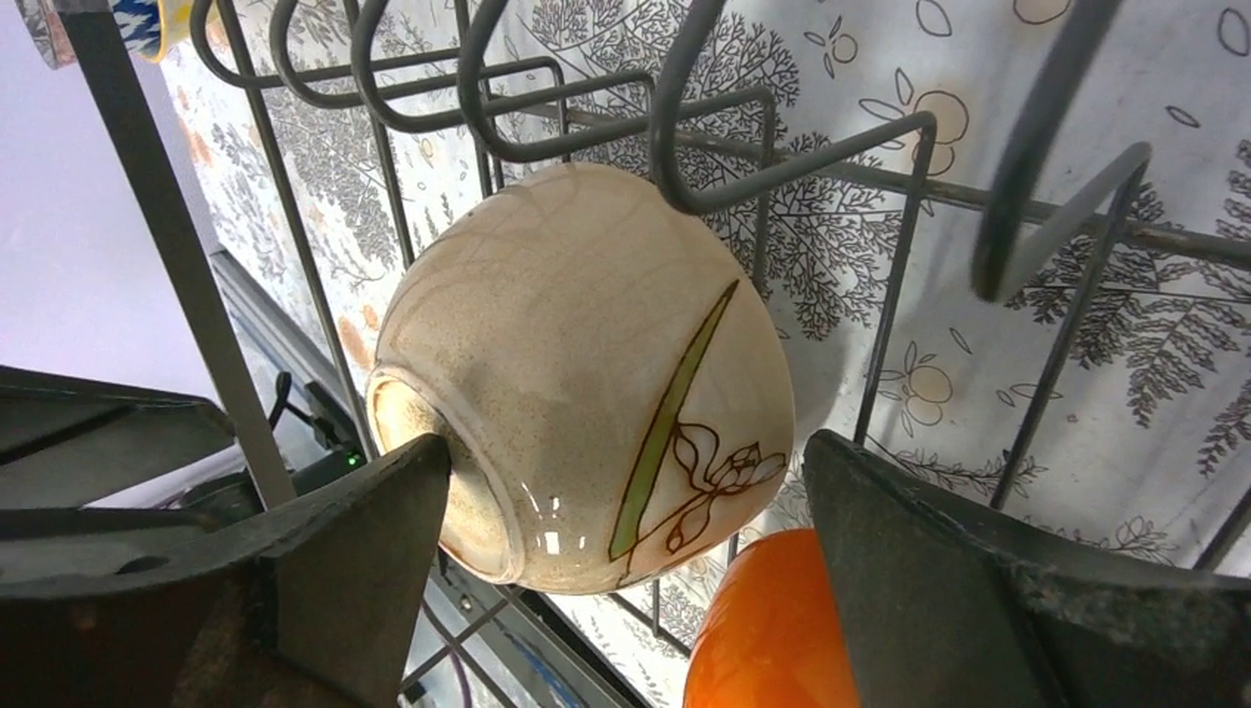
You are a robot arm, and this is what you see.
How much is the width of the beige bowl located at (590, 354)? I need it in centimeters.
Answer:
Just about 7.4 cm.
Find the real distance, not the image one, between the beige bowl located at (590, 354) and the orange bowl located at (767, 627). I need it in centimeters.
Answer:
Approximately 8.2 cm.
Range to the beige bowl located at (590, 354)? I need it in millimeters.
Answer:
124 mm or so.
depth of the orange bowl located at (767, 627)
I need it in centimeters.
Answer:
I'd say 15.3 cm.
